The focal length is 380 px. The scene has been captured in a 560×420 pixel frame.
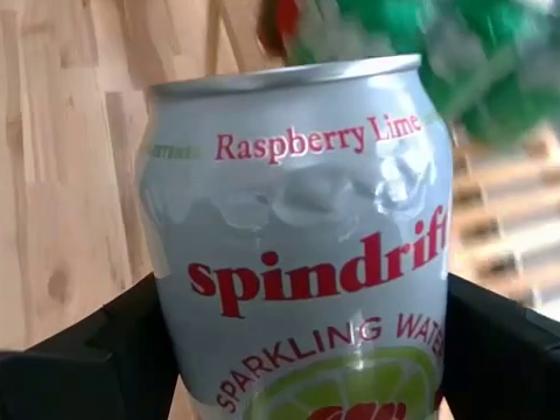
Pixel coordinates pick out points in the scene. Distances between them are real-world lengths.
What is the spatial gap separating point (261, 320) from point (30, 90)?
48.7 cm

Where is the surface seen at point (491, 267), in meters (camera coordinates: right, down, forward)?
(0.150, 0.041, 0.268)

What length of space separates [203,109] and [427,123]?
3.9 cm

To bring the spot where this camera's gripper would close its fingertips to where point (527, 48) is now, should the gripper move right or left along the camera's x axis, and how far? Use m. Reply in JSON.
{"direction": "right", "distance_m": 0.126}

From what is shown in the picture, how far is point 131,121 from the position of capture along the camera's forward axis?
0.44 m

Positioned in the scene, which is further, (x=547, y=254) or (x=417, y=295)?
(x=547, y=254)

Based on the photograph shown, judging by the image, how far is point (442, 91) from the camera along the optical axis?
0.24 m

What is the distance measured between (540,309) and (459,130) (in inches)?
5.70

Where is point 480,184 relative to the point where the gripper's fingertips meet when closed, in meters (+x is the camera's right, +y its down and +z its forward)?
(0.145, -0.038, 0.183)

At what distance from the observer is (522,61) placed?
22.2 centimetres

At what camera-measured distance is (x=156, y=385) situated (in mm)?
73

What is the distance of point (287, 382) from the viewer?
66 mm

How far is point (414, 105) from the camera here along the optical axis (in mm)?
65

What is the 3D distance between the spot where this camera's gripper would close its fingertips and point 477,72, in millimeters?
180

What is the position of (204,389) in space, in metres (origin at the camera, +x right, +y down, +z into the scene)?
(-0.015, 0.035, 0.074)

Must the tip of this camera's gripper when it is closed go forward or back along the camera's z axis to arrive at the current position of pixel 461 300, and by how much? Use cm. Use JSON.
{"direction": "back", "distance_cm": 3.0}

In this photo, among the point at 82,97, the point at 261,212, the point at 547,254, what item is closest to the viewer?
the point at 261,212

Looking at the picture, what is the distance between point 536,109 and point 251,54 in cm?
20.6

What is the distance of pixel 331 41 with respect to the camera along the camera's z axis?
19.2 cm

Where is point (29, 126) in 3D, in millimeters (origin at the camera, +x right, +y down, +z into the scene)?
(-277, -92, 408)

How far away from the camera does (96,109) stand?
1.427 ft

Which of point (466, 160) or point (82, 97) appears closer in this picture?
point (466, 160)

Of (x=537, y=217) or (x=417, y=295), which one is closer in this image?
(x=417, y=295)

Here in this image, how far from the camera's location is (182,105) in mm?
62

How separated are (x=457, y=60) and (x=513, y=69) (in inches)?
2.42

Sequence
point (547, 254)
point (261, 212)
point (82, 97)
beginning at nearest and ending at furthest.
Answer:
point (261, 212) < point (547, 254) < point (82, 97)

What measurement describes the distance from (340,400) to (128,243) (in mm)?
356
